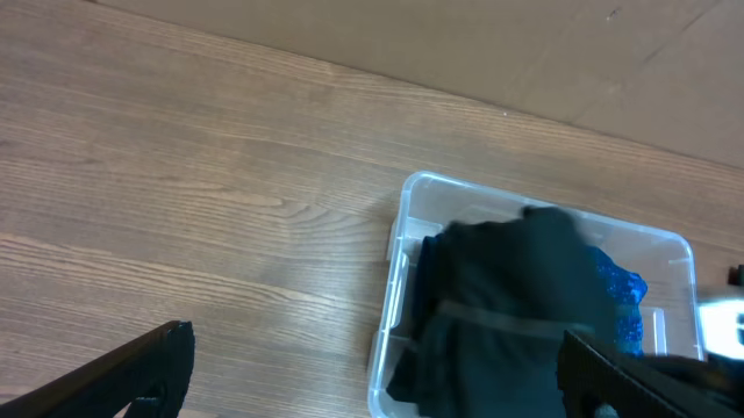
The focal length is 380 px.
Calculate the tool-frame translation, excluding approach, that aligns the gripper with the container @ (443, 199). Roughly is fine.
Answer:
Right: 87 mm; down: 128 mm.
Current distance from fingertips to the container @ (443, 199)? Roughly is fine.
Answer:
404 mm.
